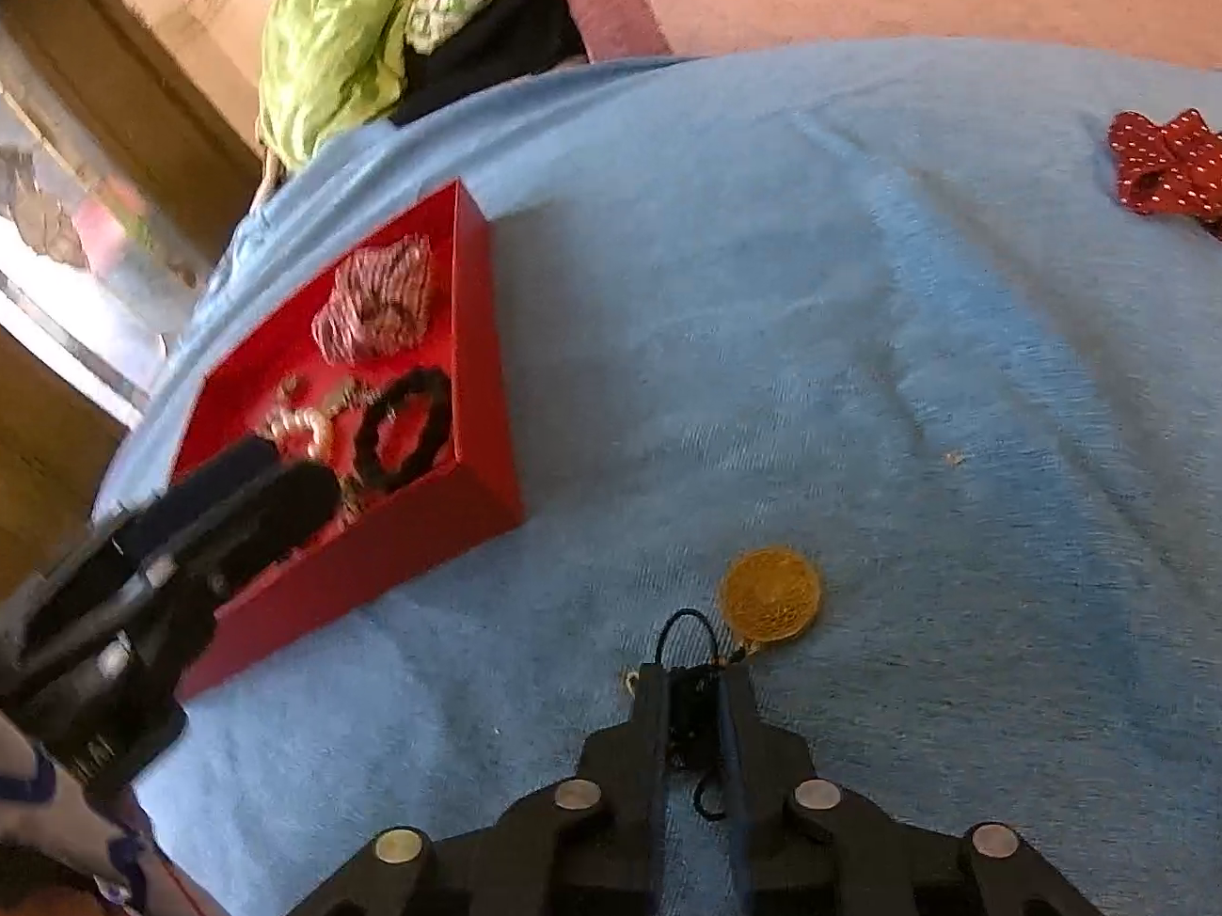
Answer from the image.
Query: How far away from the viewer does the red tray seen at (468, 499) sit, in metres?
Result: about 0.164 metres
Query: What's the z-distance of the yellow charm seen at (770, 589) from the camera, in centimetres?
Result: about 14.0 centimetres
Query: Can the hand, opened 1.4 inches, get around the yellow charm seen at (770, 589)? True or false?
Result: true
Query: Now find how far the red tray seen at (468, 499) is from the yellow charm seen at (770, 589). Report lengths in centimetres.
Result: about 9.2 centimetres
